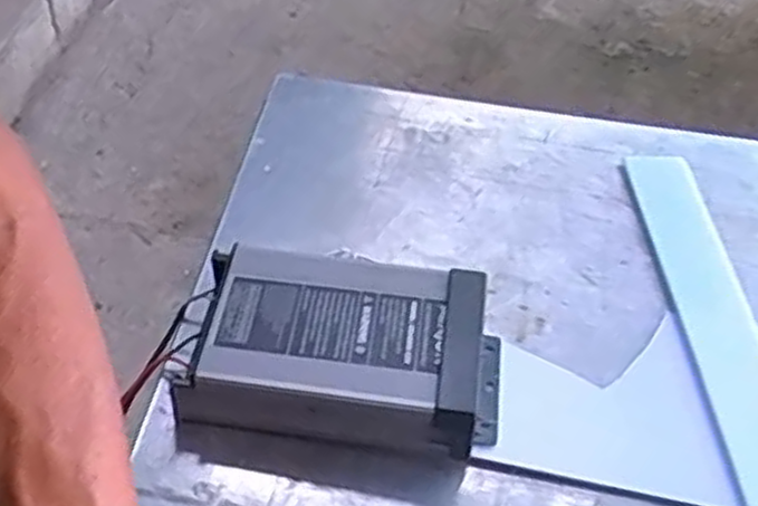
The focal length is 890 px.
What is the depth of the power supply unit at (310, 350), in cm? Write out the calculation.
Opposite edges: (173, 385), (475, 423)
Real span ~ 18.7 cm
Span in the image = sqrt((475 - 173)**2 + (423 - 385)**2) = 304 px
Depth = focal length * real span / span in the image = 890 * 18.7 / 304 = 54.7 cm
